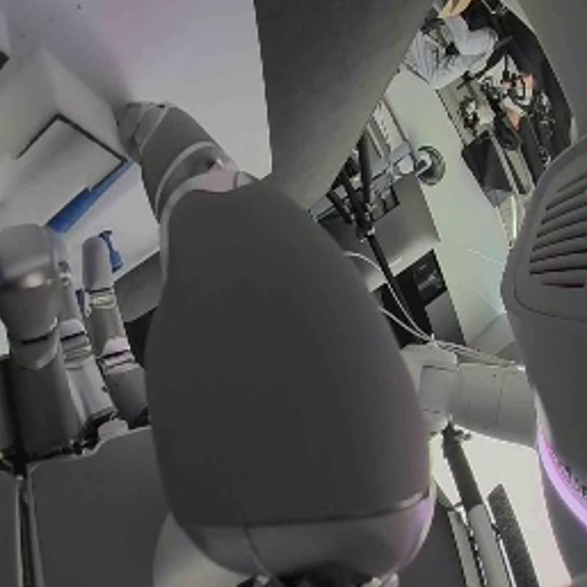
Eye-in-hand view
How far apart are the spot at pixel (138, 69) and the spot at pixel (1, 37) in real space, point to point? Report lengths in inches.
Answer: 2.1
Tell me the distance from the viewpoint to the spot at pixel (138, 69). Report lengths in inches.
Answer: 3.3
What's the distance from my viewpoint to the spot at pixel (117, 60)? Report lengths in inches.
Answer: 2.9
